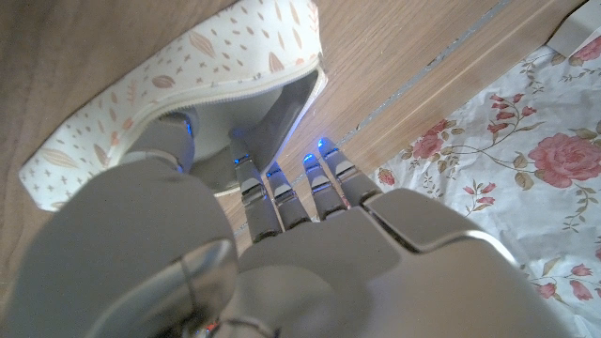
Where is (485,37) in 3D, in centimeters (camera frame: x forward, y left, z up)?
(27.8, -25.0, 16.6)

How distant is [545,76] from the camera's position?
39.8 centimetres

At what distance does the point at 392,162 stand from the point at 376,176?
0.050 m

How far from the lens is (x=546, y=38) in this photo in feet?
1.260

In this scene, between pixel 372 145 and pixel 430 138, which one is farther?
pixel 430 138

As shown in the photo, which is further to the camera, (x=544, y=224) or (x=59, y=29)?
(x=544, y=224)

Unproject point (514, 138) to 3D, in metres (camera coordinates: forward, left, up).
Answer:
(0.392, -0.406, 0.061)

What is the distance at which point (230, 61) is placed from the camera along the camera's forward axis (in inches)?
4.26

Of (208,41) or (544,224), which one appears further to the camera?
(544,224)

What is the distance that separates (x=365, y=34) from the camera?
0.593 feet

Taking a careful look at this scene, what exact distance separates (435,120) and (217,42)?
1.606 feet

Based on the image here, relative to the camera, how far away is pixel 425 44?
232 mm

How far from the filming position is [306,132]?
10.04 inches

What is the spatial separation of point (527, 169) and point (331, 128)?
37.6cm

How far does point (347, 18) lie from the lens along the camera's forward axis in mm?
161

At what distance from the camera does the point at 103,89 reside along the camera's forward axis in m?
0.121

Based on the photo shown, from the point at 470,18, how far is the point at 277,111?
24.8 centimetres
